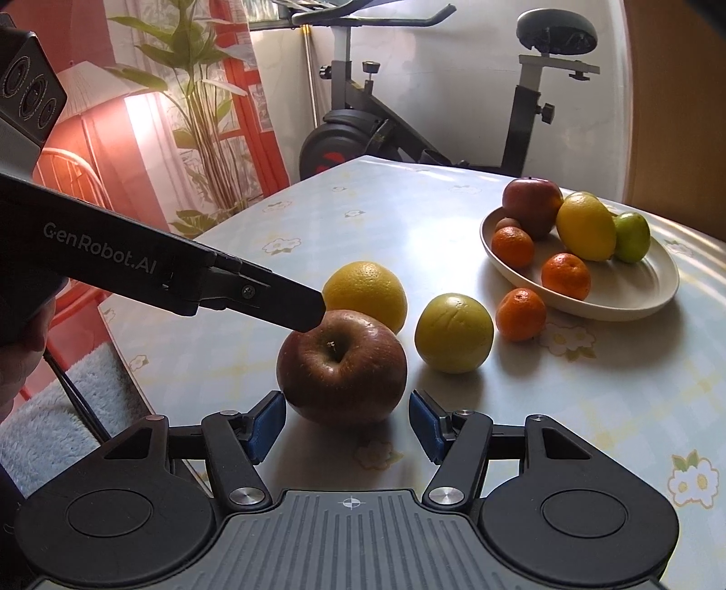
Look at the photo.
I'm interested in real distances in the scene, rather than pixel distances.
Q1. Judging from the image, how far is the point at (280, 96) from the point at (526, 70)?
A1. 94 centimetres

Q2. Camera-to-point at (373, 244) range?
A2. 34 centimetres

Q3. Which is closest to the camera between the point at (183, 168) and the point at (501, 400)?
A3. the point at (501, 400)

Q4. Can you see whether the point at (280, 96) or the point at (70, 233) is farther from the camera?
A4. the point at (280, 96)

Q5. Please compute the straight-line distance between the point at (501, 400) and the point at (70, 233).
A5. 21 centimetres

Q6. What is the direct line distance between the point at (200, 224) and the point at (183, 168)?
A6. 15 centimetres

Q7. Report the depth value at the point at (200, 224).
A7. 78 centimetres

Q8. Guess how far the point at (526, 70) is from the lens.
A8. 56 centimetres

